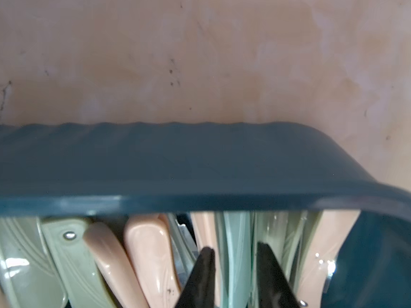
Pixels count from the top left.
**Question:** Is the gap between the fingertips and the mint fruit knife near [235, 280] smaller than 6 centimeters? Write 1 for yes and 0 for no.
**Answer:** 1

